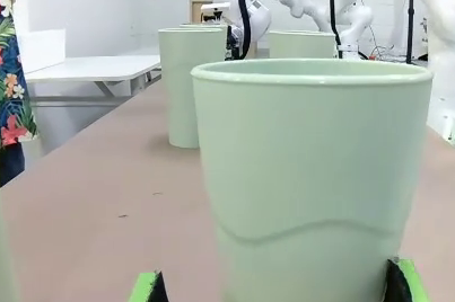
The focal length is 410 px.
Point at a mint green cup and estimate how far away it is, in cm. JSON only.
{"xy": [297, 44], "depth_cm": 48.2}
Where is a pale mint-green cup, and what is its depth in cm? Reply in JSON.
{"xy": [313, 143], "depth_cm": 10.1}
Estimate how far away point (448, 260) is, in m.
0.303
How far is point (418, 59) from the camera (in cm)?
276.8
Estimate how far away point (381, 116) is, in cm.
10.1
